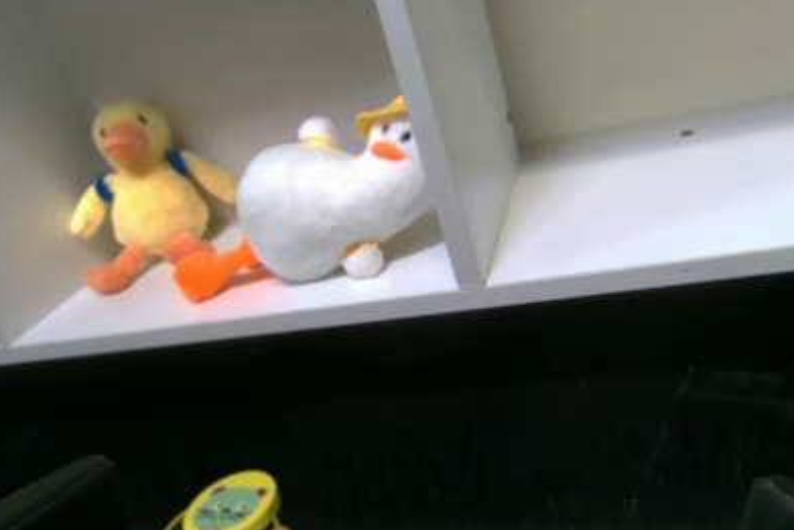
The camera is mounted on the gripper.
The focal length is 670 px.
Q1. how much to nudge the hand left or right for the white plush duck at (325, 197)
A1. left by 69 mm

Q2. Tell me the sideways distance I'd have to cover to line up with the yellow plush duck at (163, 212).
A2. left by 186 mm

Q3. I need the approach-axis distance from the fingertips to the yellow plush duck at (163, 212).
A3. 270 mm

